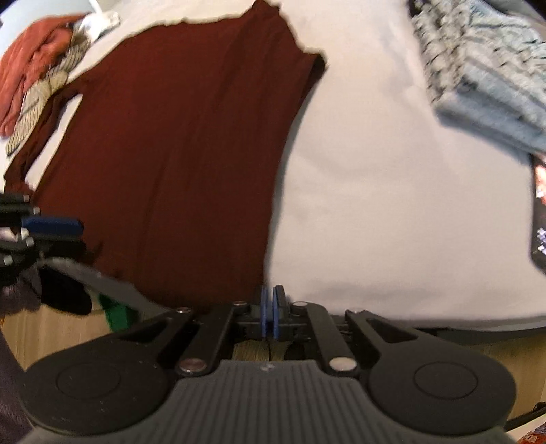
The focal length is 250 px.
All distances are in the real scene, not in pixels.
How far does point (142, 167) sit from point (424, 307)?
0.905 feet

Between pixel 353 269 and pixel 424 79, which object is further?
pixel 424 79

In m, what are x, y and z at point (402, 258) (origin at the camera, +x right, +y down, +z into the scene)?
(0.096, 0.020, 0.164)

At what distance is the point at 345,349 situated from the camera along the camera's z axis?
0.06 meters

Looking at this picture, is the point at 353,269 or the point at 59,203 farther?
the point at 59,203

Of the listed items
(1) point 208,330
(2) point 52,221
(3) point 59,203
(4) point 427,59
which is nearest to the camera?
(1) point 208,330

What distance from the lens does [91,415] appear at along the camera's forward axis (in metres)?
0.03

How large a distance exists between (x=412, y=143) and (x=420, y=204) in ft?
0.20

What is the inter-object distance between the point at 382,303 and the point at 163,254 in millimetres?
170

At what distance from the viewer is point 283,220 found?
0.616ft

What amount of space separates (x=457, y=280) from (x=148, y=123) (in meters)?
0.33

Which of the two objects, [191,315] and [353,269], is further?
[353,269]

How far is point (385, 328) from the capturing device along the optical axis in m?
0.07

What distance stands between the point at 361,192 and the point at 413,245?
0.06m

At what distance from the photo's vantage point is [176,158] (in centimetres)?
21.6

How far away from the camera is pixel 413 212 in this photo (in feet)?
0.56

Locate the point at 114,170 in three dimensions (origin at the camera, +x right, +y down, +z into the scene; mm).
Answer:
(-164, -65, 232)

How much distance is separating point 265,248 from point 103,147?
23.9 cm

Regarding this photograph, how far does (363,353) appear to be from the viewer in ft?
0.22

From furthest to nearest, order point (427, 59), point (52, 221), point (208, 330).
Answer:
point (427, 59) > point (52, 221) > point (208, 330)

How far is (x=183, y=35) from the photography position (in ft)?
1.04

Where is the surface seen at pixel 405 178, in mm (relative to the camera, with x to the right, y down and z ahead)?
(111, -43, 182)

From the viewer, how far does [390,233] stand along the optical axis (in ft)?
0.56
